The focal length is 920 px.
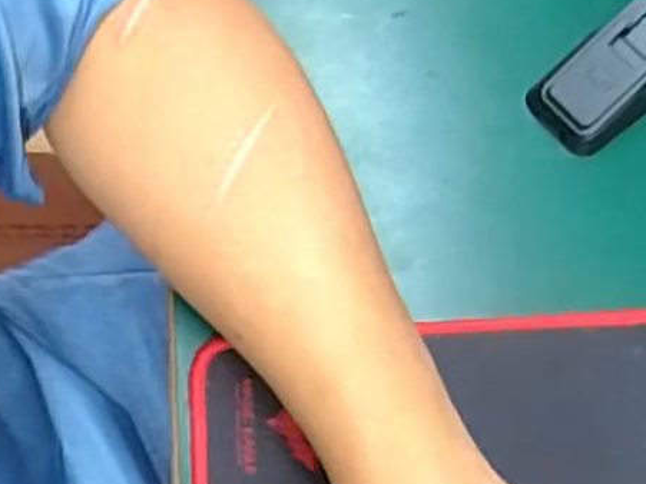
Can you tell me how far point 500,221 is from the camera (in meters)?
0.402

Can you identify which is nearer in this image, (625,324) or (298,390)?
(298,390)

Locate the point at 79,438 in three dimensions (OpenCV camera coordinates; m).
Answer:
(-0.122, 0.099, 0.471)

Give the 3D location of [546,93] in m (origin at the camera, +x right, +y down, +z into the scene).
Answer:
(0.099, -0.066, 0.404)

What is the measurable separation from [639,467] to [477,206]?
0.420 ft

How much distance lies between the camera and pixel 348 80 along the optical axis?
0.422m

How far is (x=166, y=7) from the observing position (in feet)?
1.083

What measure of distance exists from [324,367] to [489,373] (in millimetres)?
96

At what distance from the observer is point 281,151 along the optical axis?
32.7 centimetres

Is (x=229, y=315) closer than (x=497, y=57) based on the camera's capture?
Yes

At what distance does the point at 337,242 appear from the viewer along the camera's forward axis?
0.323 m

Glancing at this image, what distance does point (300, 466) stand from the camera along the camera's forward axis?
369mm

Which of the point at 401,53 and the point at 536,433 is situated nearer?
the point at 536,433

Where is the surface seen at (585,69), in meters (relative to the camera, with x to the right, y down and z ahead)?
(0.115, -0.076, 0.399)

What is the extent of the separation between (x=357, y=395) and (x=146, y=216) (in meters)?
0.097

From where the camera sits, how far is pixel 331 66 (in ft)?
1.395

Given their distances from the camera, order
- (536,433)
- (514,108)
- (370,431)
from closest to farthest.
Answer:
(370,431) < (536,433) < (514,108)

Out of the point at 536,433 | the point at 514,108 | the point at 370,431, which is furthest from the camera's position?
the point at 514,108

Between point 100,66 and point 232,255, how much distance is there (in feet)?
0.259

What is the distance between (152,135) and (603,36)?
202 mm

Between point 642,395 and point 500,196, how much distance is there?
0.104 m

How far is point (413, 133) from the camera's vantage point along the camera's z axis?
0.415 m

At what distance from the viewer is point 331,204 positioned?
32.8 centimetres
